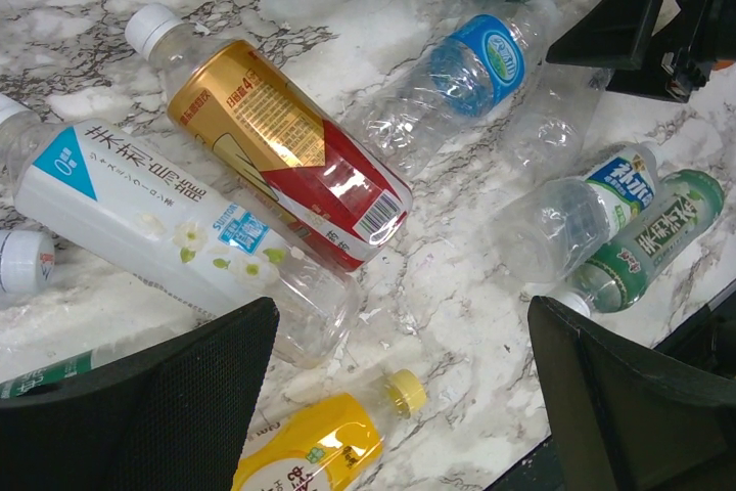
For the white-labelled bottle near (x=158, y=220) versus the marble near (x=403, y=317) in the camera frame, the vertical direction is up.
The photo shows the white-labelled bottle near (x=158, y=220), relative to the marble near (x=403, y=317), on the left.
Relative to the marble near (x=403, y=317), the white-labelled bottle near (x=158, y=220) in camera depth is closer.
